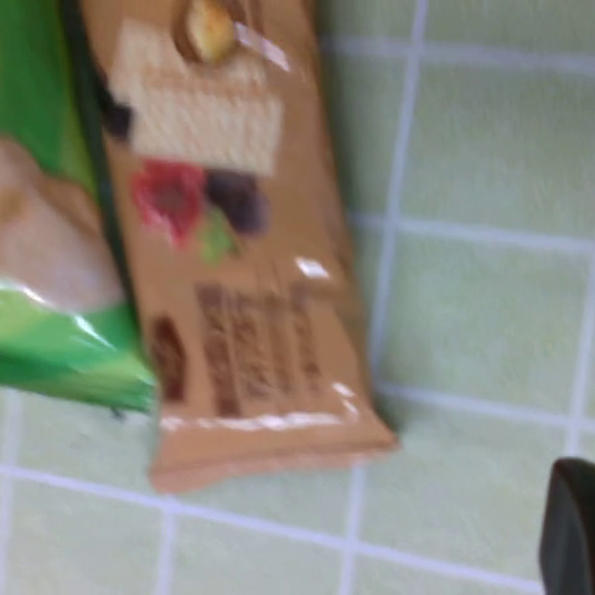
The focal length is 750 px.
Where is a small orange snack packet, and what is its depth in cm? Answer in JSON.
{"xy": [218, 141], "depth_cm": 17.9}
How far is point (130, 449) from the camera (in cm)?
20.1
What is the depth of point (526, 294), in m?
0.181
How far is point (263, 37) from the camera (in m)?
0.177
